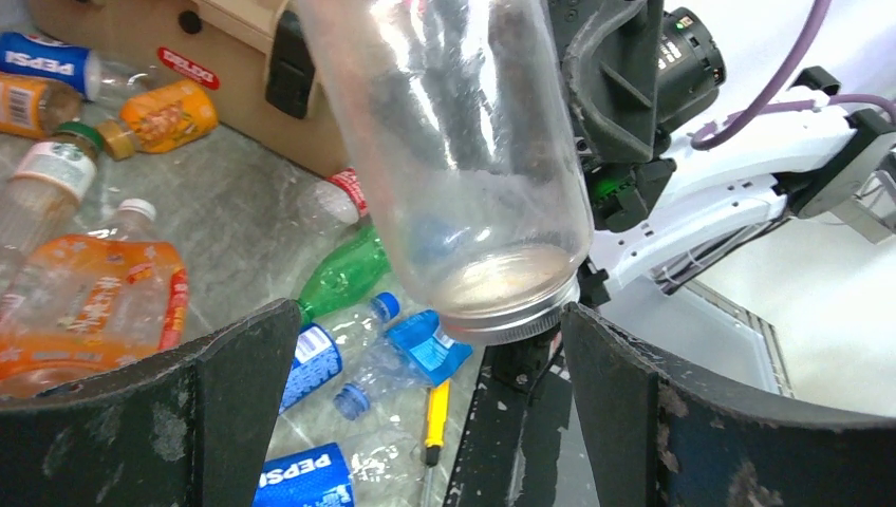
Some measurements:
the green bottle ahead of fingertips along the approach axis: 22.1 cm.
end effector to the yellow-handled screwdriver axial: 11.2 cm.
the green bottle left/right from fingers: Left 9.8 cm.
